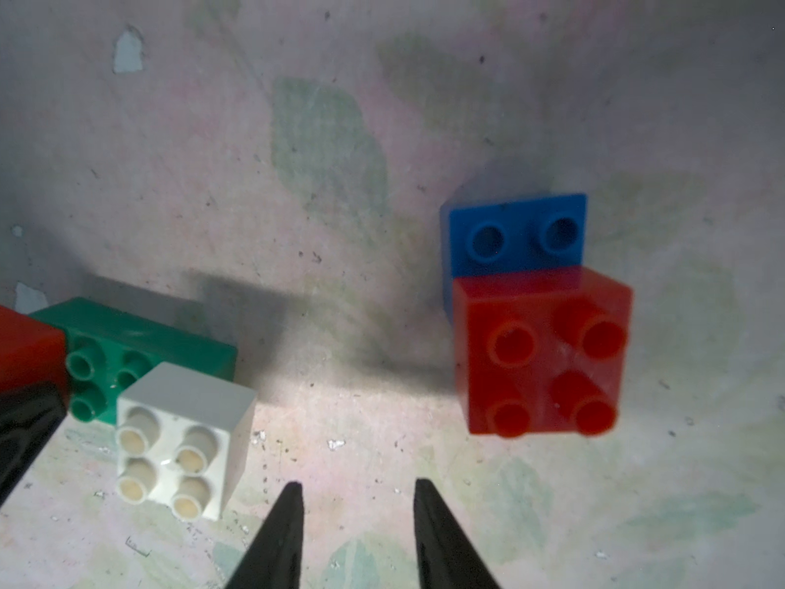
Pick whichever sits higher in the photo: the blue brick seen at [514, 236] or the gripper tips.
the blue brick seen at [514, 236]
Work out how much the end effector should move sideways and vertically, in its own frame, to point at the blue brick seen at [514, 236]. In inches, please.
1.5 inches to the right, then 2.6 inches up
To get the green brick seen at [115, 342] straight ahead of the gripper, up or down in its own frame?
up
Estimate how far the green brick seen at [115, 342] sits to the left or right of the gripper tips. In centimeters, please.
7.6 centimeters to the left
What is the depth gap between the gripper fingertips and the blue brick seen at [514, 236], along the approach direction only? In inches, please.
0.6 inches
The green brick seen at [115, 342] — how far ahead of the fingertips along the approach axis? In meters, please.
0.026 meters
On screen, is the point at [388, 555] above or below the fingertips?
below
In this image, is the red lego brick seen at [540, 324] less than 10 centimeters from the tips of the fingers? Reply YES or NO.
YES
